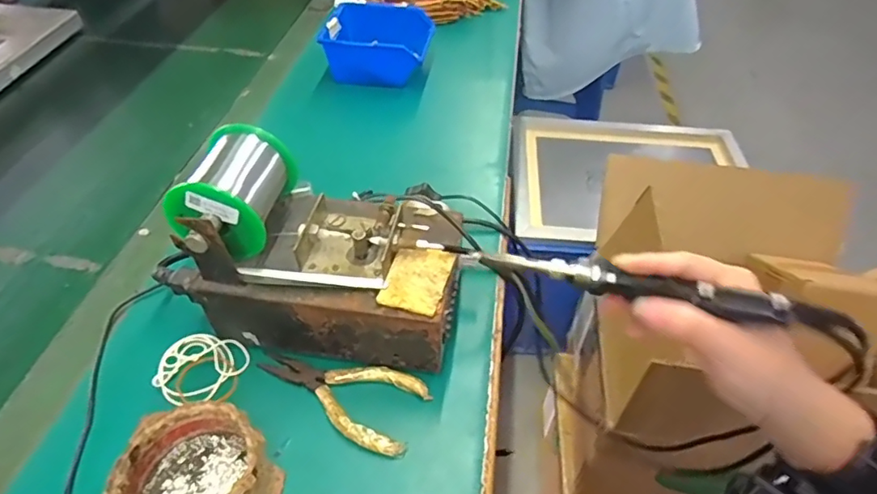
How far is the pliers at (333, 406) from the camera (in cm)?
39.4
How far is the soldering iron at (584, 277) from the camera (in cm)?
31.8
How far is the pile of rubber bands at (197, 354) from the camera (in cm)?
41.1
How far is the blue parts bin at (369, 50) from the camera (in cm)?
73.5
